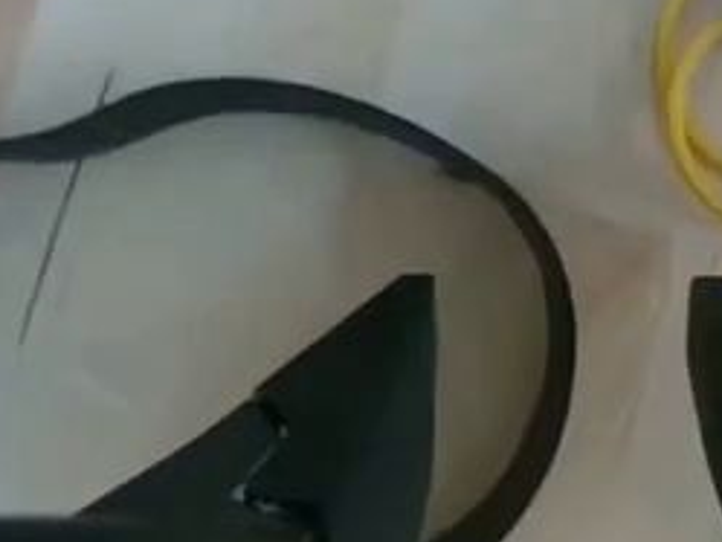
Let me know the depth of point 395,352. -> 85 mm
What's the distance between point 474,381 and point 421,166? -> 29 mm
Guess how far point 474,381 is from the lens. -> 124 mm
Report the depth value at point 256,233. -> 125 mm
